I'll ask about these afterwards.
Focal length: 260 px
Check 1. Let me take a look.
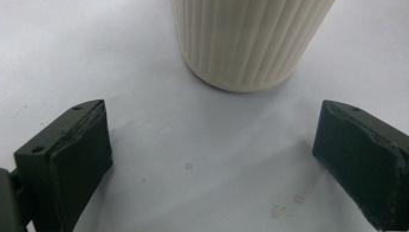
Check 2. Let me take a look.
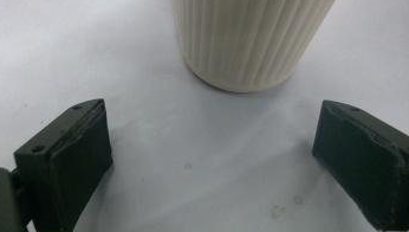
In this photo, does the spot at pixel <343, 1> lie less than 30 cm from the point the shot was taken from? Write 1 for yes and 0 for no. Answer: 1
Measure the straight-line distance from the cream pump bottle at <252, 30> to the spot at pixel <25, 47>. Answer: Approx. 11.0 cm.
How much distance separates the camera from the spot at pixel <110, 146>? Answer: Approx. 9.8 cm.
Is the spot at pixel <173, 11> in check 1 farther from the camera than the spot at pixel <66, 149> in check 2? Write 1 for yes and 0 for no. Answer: 1
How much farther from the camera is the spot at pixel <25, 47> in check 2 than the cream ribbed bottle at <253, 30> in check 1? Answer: 3.9 cm.
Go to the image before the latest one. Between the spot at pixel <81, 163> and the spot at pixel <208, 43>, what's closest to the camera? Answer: The spot at pixel <81, 163>.
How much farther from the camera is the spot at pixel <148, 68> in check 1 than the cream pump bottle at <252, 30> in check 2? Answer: 3.7 cm.
